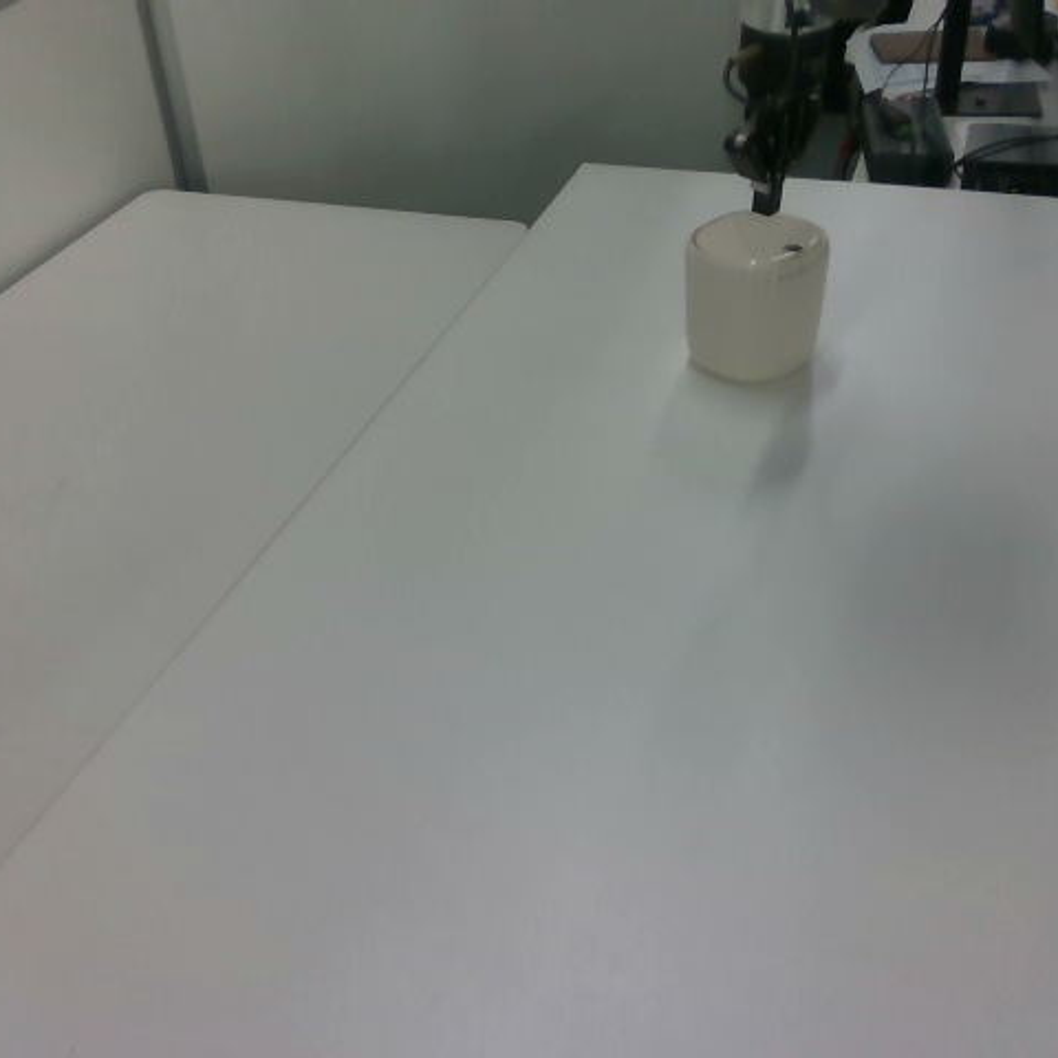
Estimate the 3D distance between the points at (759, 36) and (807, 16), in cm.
5.4
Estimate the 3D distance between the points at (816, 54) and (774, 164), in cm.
10.8
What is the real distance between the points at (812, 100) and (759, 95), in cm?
9.6
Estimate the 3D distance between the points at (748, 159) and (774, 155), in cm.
4.0
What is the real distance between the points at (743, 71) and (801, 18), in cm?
7.7
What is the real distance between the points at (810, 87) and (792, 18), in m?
0.069
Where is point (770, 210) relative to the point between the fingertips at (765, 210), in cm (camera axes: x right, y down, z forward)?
0.1, 0.3, -1.4
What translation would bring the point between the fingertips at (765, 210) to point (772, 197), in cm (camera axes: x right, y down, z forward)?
0.1, -0.7, -2.4
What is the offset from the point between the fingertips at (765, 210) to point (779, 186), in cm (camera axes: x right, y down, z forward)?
0.8, -1.7, -2.1
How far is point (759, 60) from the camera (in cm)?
113.2
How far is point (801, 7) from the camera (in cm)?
108.6
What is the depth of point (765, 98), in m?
1.148
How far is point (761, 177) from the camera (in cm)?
119.6
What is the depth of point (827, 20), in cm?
110.3
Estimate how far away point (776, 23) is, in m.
1.097
